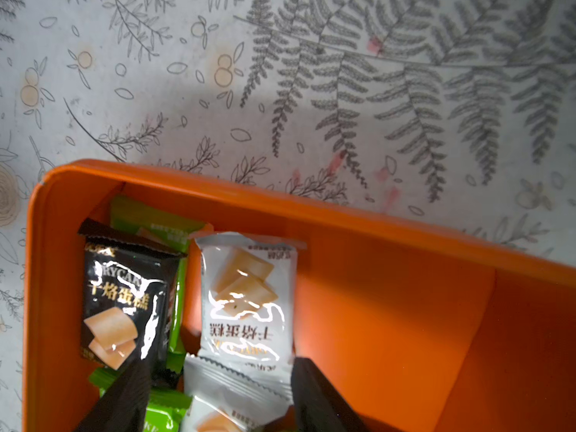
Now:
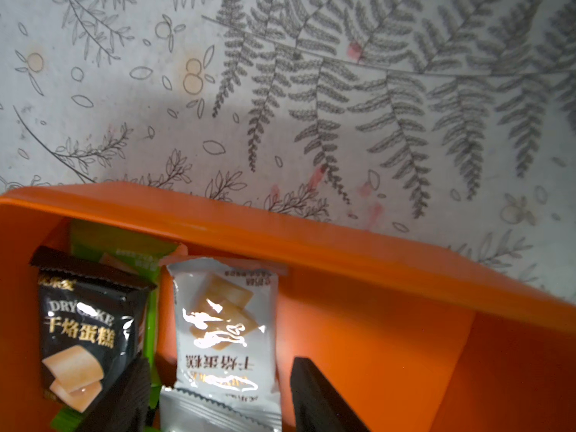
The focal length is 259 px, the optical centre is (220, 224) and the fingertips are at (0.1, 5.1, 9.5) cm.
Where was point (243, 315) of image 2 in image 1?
[264, 287]
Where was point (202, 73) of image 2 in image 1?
[232, 67]
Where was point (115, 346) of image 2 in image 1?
[148, 308]
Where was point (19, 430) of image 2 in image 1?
[61, 381]
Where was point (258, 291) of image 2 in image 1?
[278, 264]
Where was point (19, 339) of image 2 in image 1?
[66, 299]
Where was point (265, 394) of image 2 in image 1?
[282, 365]
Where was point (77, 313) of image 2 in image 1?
[116, 278]
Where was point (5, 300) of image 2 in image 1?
[57, 262]
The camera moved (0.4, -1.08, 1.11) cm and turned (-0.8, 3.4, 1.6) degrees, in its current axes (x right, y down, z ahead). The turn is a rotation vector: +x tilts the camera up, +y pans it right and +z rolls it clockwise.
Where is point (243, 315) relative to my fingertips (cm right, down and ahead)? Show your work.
Match in image 1: (264, 287)
Lens distortion: small
With the camera's turn undone = (264, 287) rotated by (0.8, -3.4, -1.6) degrees = (250, 282)
Disparity in y = 282 − 315 = -33 px
Pixels from centre = 282 − 224 = 58 px
Depth = (focal length × move down − pixels from centre × move ahead) ÷ disparity = (259 × (-1.08) − 58 × 1.11) ÷ (-33) = (-279.72 − 64.38) ÷ (-33) = -344.1 ÷ (-33) = 10.4 cm
Right of the camera ≈ 0.9 cm
Down from the camera ≈ 3.4 cm
From the fingertips = (right, down, depth) − fingertips = (0.9, 3.4, 10.4) − (0.1, 5.1, 9.5) = (0.8, -1.7, 0.9) cm
Is that point where the fingertips would close? no
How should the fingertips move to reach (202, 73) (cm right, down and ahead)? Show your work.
Match in image 1: (232, 67)
Lens distortion: small, but non-square pixels can throw off triangulation
Depth by eye ≈ 11.1 cm
Right of the camera ≈ -0.8 cm
Down from the camera ≈ -6.1 cm
From the fingertips = (right, down, depth) − fingertips = (-0.8, -6.1, 11.1) − (0.1, 5.1, 9.5) = (-0.9, -11.2, 1.6) cm
Is that point where the fingertips would close? no
